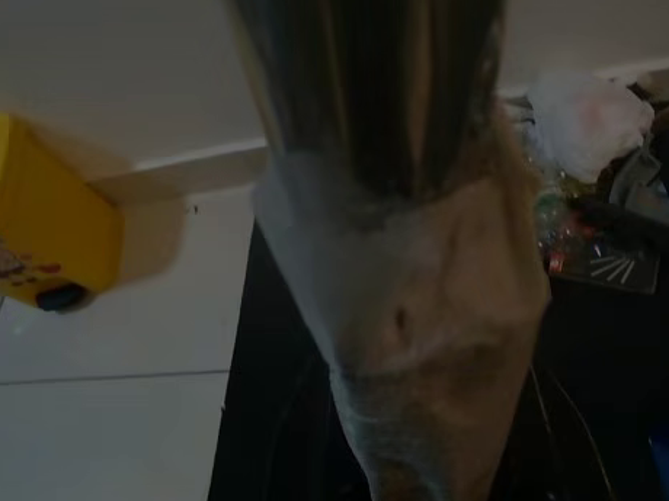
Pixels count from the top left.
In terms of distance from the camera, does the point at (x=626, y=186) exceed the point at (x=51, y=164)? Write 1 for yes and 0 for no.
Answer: 0
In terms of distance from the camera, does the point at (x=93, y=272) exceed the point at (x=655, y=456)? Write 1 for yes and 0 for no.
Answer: 1
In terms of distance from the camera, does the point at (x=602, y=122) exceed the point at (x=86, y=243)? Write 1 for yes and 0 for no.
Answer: 0
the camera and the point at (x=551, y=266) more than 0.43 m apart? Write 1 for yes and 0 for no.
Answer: 1
